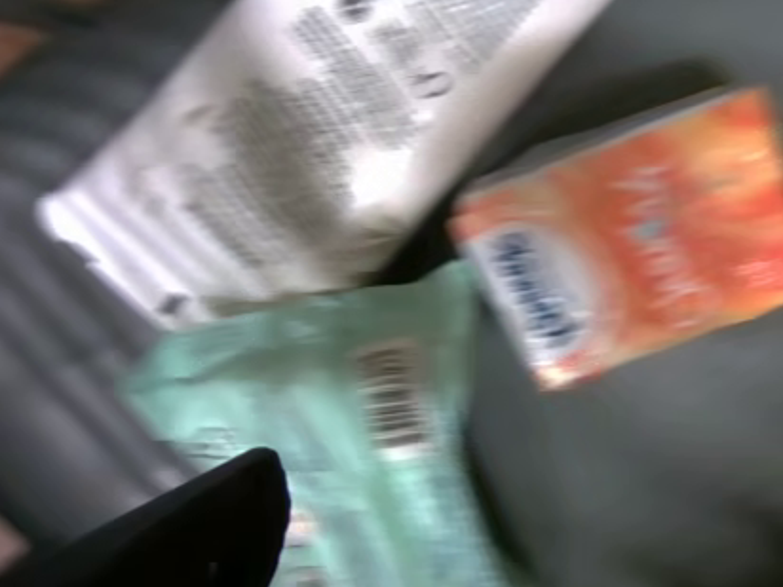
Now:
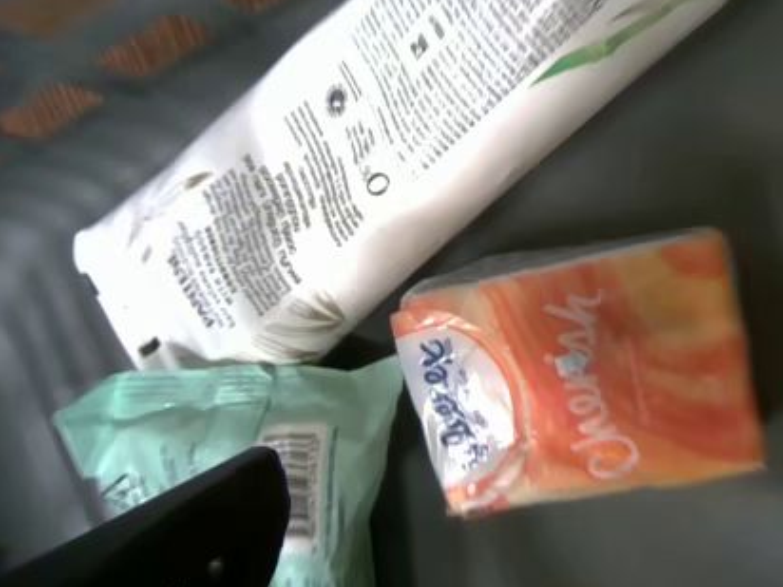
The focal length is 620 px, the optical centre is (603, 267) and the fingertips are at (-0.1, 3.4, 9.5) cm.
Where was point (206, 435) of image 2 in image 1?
[288, 372]
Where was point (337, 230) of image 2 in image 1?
[397, 140]
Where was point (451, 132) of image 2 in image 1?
[514, 16]
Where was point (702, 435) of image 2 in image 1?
[770, 270]
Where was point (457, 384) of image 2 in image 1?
[536, 272]
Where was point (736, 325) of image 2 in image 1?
out of view
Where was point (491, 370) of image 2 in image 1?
[570, 252]
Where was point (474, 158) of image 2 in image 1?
[535, 43]
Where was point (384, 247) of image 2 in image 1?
[444, 151]
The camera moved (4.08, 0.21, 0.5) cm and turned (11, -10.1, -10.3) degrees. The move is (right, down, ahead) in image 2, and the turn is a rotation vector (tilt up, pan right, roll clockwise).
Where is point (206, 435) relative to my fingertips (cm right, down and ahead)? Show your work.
Same point in image 1: (288, 372)
Lens distortion: small
Without the rotation = (288, 372) rotated by (-11, 10.1, 10.3) degrees = (382, 439)
Disparity in x = 382 - 206 = 176 px
Pixels from centre = 382 - 603 = -221 px
Depth = (focal length * move right - pixels from centre * move ahead) / disparity = (620 * 4.08 - (-221) * 0.5) / 176 = (2529.6 - (-110.5)) / 176 = 2640.1 / 176 = 15.0 cm
Right of the camera = (x - centre x) * depth / focal length = (206 - 603) * 15.0 / 620 = -9.6 cm
Down from the camera = (y - centre y) * depth / focal length = (435 - 267) * 15.0 / 620 = 4.1 cm
Offset = (right, down, depth) - fingertips = (-9.6, 4.1, 15.0) - (-0.1, 3.4, 9.5) = (-9.5, 0.7, 5.5) cm
Between the fingers? no
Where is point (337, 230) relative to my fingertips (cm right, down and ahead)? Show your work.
Same point in image 1: (397, 140)
Lens distortion: small
Without the rotation = (397, 140) rotated by (-11, 10.1, 10.3) degrees = (530, 240)
Disparity in x = 530 - 337 = 193 px
Pixels from centre = 530 - 603 = -73 px
Depth = (focal length * move right - pixels from centre * move ahead) / disparity = (620 * 4.08 - (-73) * 0.5) / 193 = (2529.6 - (-36.5)) / 193 = 2566.1 / 193 = 13.3 cm
Right of the camera = (x - centre x) * depth / focal length = (337 - 603) * 13.3 / 620 = -5.7 cm
Down from the camera = (y - centre y) * depth / focal length = (230 - 267) * 13.3 / 620 = -0.8 cm
Offset = (right, down, depth) - fingertips = (-5.7, -0.8, 13.3) - (-0.1, 3.4, 9.5) = (-5.6, -4.2, 3.8) cm
Between the fingers? no
